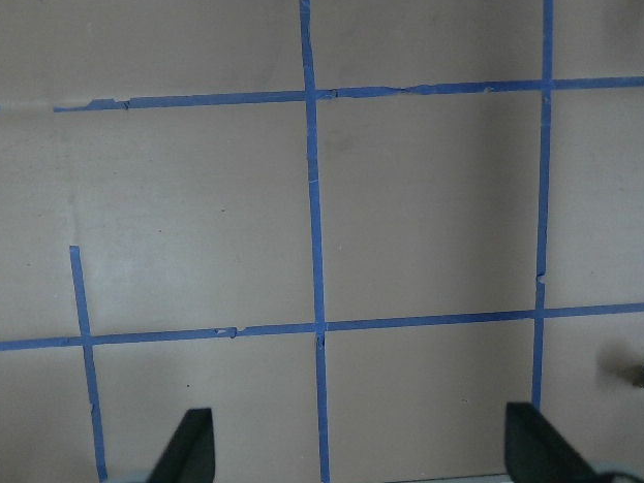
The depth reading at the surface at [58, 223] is forty-eight centimetres.
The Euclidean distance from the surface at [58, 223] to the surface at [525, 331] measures fifty-one centimetres.
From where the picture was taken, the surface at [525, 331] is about fifty-two centimetres away.
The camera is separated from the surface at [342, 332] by fifty-two centimetres.
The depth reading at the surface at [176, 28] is forty-six centimetres.
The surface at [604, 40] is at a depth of forty-eight centimetres.
